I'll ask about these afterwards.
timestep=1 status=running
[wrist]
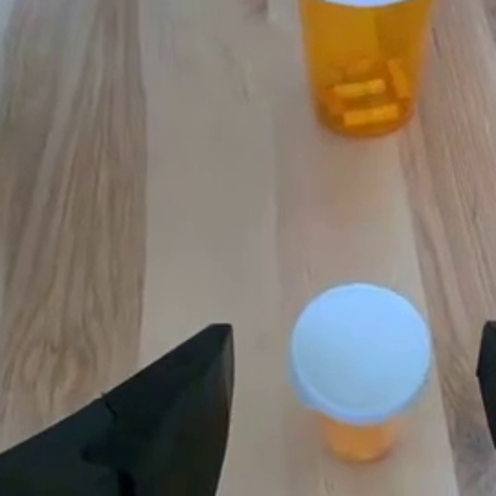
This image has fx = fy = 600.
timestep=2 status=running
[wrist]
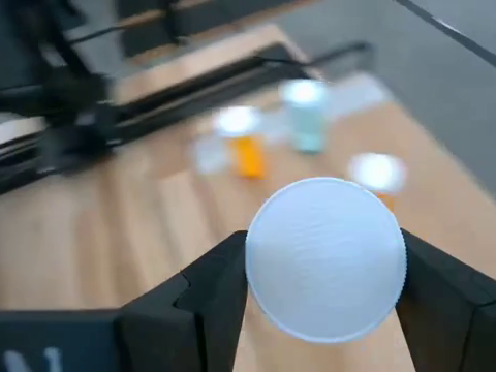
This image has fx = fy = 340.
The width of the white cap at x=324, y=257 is 4.3 cm.
